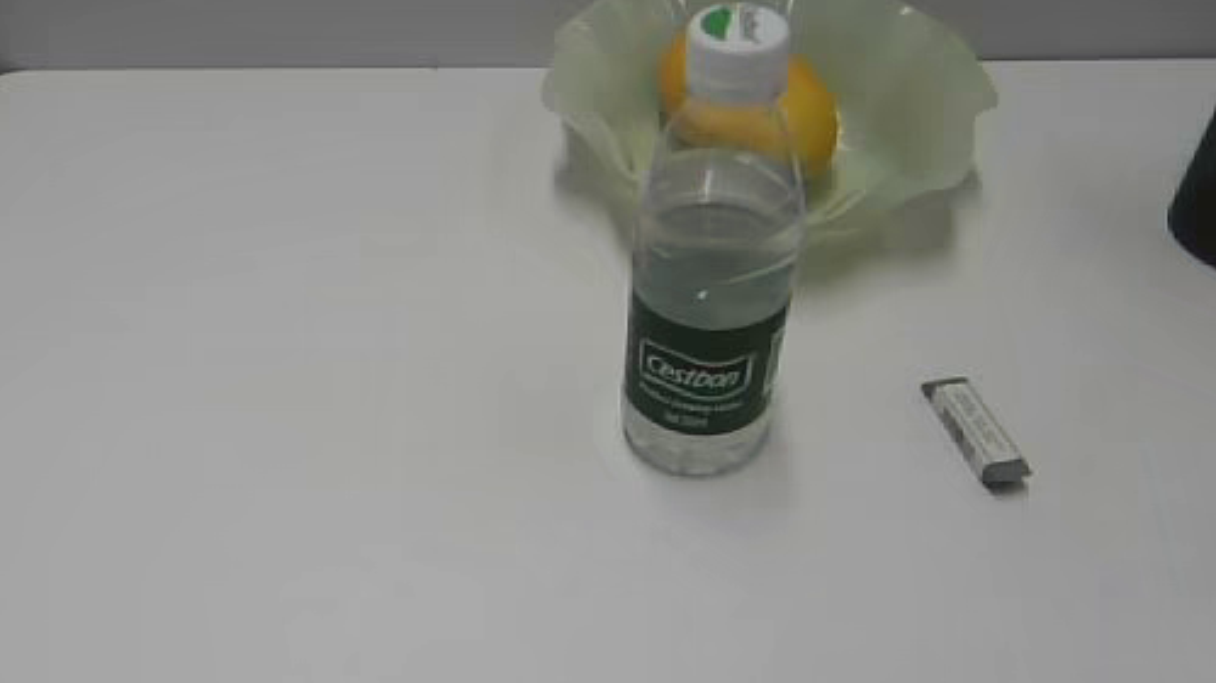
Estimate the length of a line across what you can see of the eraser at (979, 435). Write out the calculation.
Real size: about 5.6 cm
Edges: (942, 380), (1016, 491)
Size in pixels = sqrt((1016 - 942)^2 + (491 - 380)^2) = 133 px
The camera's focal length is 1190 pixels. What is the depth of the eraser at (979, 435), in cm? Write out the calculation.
Depth = focal length * real size / size in pixels = 1190 * 5.6 / 133 = 50.1 cm
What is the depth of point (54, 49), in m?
0.68
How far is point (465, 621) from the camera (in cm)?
42.9
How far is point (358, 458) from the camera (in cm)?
48.4
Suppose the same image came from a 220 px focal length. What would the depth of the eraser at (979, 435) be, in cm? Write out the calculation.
Depth = focal length * real size / size in pixels = 220 * 5.6 / 133 = 9.3 cm
